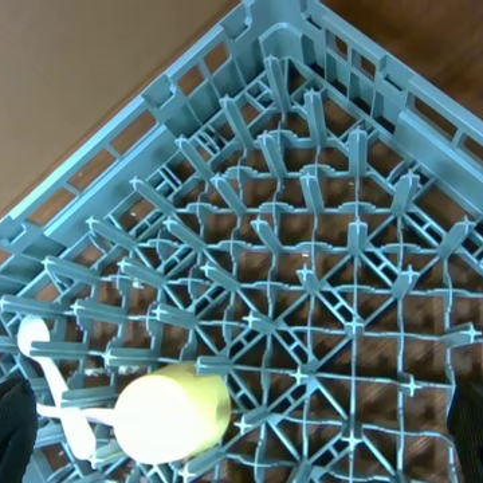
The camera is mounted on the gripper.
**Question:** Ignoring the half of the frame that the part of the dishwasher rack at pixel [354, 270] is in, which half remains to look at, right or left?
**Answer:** left

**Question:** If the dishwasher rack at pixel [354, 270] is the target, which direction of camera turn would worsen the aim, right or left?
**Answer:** left

